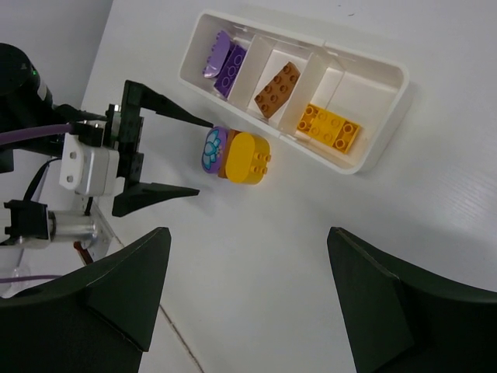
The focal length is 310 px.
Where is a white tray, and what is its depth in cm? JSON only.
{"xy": [373, 62], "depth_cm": 25.4}
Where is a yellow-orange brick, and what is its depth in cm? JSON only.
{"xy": [328, 127], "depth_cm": 31.3}
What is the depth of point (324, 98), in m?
0.336
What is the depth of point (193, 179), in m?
0.468
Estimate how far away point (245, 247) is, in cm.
39.7
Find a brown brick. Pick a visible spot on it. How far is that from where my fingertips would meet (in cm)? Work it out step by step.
Where the fingertips would meet: pixel (248, 234), depth: about 14.9 cm
Brown brick: pixel (278, 88), depth: about 36.2 cm
Forward = object depth - fingertip depth = 36.2 - 14.9 = 21.3 cm
Right of the fingertips: about 3.2 cm
Down from the fingertips: about -14.3 cm
Distance = sqrt(forward^2 + right^2 + down^2) = sqrt(21.3^2 + 3.2^2 + (-14.3)^2) = 25.9 cm
